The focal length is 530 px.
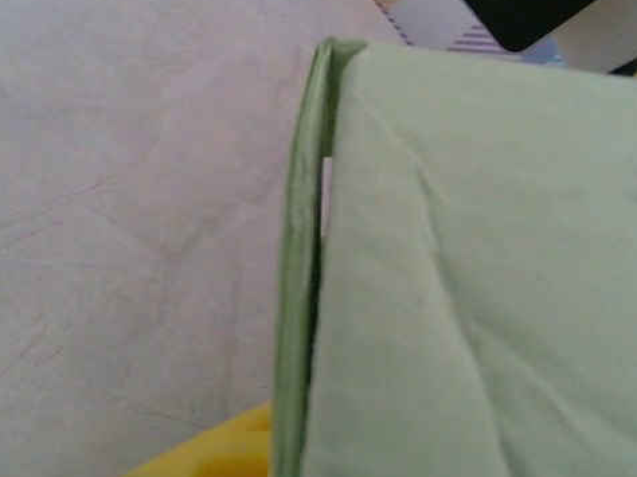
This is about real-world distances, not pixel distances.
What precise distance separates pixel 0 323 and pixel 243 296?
9.5 centimetres

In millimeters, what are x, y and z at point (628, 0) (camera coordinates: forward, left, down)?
(140, -84, -64)

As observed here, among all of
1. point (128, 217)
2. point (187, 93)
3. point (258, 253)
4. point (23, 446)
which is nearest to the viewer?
point (23, 446)

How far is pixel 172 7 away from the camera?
0.307 m

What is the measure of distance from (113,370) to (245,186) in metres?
0.121

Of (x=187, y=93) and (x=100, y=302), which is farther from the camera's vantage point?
(x=187, y=93)

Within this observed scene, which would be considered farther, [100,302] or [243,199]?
[243,199]

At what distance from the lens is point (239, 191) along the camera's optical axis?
0.856ft

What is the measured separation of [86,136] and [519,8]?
167 mm

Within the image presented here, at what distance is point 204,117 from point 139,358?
0.459ft

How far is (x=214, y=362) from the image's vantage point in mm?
199

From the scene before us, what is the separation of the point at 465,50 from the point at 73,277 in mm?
581

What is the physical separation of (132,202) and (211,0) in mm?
194

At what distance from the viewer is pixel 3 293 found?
0.524ft

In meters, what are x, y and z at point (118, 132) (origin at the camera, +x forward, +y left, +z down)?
(0.227, 0.087, -0.046)

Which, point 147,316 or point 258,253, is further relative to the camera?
point 258,253

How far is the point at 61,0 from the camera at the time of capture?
0.802 feet

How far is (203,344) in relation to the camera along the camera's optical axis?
20.0cm

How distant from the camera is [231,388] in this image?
0.198 m

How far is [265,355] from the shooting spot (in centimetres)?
21.7

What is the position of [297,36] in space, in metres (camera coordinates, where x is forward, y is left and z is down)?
(0.402, 0.016, -0.155)

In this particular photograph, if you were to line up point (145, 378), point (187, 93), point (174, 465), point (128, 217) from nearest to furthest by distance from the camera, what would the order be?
point (174, 465)
point (145, 378)
point (128, 217)
point (187, 93)

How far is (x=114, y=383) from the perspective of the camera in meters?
0.169
